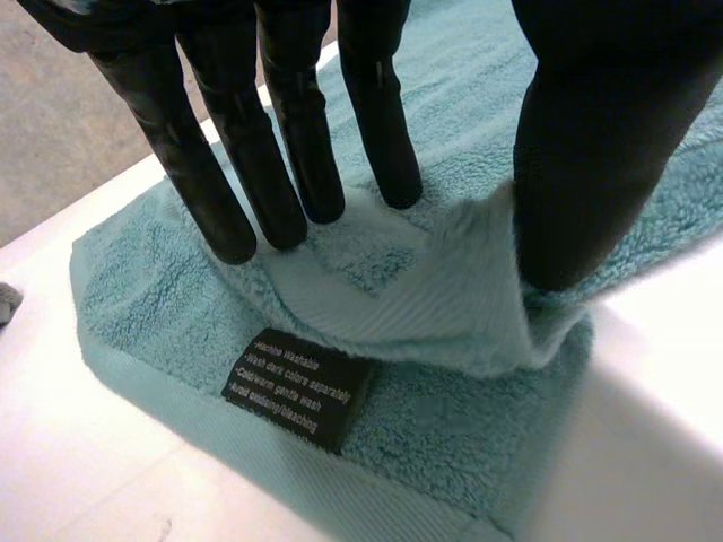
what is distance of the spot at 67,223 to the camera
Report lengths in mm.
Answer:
498 millimetres
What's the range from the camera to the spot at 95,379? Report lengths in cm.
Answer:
20.0 centimetres
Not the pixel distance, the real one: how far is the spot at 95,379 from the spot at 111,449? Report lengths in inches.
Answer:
2.0 inches
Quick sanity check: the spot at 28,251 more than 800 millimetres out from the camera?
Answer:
no
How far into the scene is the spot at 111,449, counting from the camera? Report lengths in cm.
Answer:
16.1 centimetres
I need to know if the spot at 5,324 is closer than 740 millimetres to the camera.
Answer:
yes
